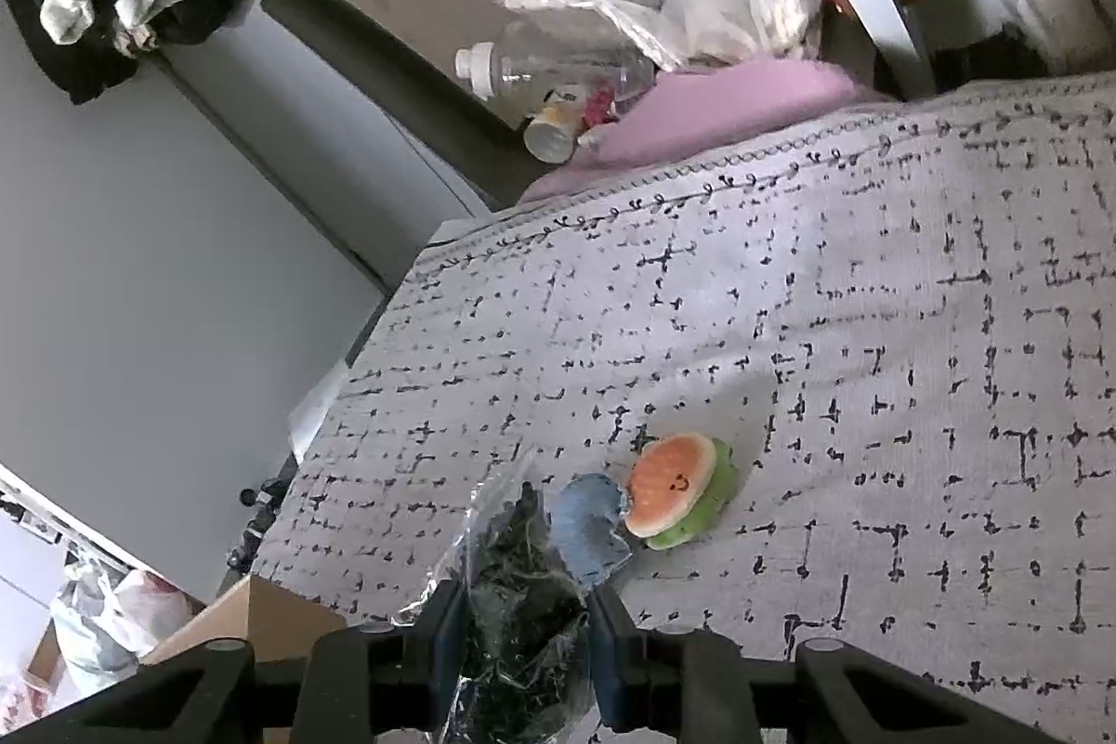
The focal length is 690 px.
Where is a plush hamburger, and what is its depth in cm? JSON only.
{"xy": [681, 483], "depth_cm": 31.5}
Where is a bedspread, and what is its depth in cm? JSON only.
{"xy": [960, 328], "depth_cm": 28.5}
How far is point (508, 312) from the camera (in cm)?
54.6
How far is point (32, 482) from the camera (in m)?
1.113
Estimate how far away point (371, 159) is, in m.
1.378
